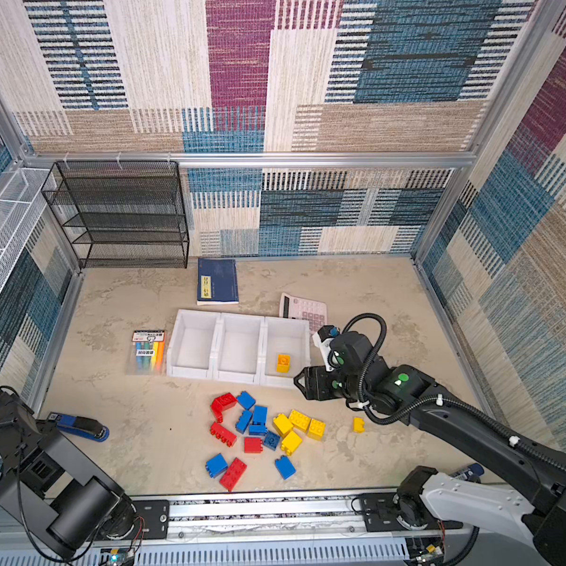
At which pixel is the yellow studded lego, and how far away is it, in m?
(298, 419), 0.865 m
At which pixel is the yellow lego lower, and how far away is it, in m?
(291, 443), 0.829 m
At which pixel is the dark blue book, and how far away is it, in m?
(217, 278), 1.167 m
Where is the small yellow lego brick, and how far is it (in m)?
(360, 424), 0.864 m
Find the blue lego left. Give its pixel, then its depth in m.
(215, 466), 0.797 m
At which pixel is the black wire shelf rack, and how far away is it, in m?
(114, 214), 1.113 m
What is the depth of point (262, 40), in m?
0.75
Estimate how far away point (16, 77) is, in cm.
80.4
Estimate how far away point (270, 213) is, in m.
1.14
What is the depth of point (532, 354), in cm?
80.4
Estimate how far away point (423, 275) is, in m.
1.24
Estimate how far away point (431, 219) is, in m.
1.13
